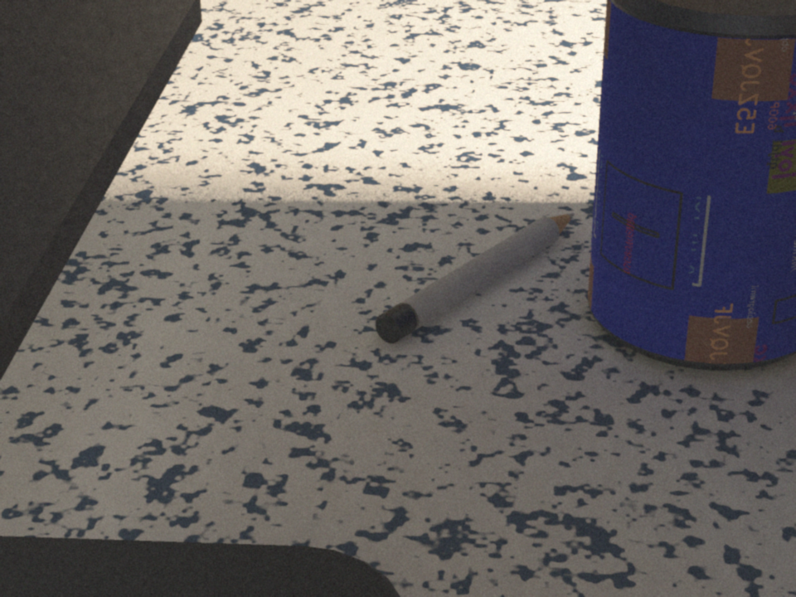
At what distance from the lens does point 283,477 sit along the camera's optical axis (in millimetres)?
389

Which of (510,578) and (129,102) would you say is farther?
(129,102)

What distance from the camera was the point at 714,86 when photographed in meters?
0.388

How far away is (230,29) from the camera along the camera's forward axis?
71.4 centimetres

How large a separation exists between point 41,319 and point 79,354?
27 mm

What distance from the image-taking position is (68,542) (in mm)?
350

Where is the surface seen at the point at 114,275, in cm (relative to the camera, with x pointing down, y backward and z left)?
(-0.8, -49.0, 9.6)

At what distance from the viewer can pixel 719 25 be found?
0.382 metres

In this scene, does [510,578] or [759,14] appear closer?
[510,578]

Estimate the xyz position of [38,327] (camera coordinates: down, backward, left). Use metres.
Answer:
(0.009, -0.460, 0.114)

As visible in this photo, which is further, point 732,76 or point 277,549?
point 732,76

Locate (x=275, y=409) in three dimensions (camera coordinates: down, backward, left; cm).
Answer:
(3.2, -41.8, 3.5)

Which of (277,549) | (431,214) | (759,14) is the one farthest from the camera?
(431,214)

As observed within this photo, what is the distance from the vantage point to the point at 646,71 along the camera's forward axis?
0.398 meters

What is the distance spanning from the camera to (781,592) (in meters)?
0.347

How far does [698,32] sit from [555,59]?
11.51 inches

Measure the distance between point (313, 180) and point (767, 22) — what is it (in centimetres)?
22.1

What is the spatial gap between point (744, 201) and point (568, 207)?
13.5cm

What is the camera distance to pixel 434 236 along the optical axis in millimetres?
514

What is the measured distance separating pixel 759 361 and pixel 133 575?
197mm

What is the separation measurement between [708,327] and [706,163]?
0.170ft

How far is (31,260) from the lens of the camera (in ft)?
1.011

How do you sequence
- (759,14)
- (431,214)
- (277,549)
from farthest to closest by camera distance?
(431,214), (759,14), (277,549)
